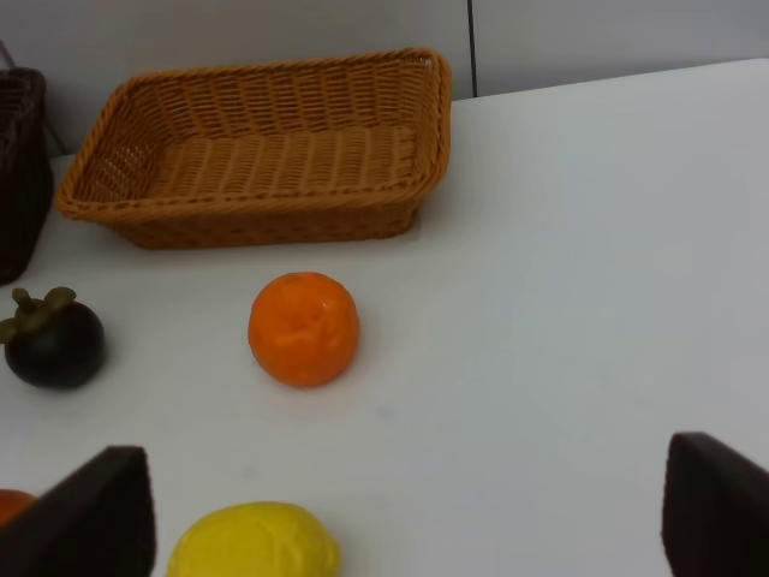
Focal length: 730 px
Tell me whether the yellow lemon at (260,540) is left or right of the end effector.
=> left
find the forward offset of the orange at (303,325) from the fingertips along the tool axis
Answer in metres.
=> 0.305
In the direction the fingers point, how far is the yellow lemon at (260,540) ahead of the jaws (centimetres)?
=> 17.6
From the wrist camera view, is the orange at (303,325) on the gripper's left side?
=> Yes.
